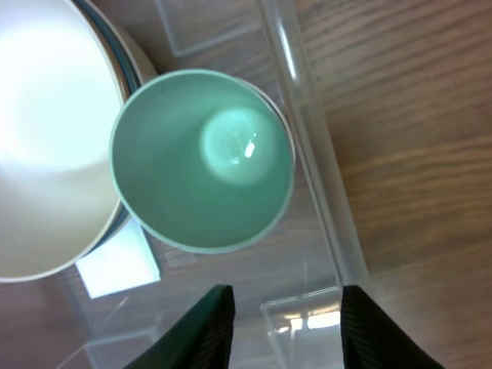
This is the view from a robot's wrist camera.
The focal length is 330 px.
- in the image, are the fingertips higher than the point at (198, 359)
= yes
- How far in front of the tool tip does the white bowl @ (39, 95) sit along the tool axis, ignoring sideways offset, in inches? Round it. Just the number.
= 6
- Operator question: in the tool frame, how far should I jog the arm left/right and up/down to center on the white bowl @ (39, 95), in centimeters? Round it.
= left by 17, up by 3
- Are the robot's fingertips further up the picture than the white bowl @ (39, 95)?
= no
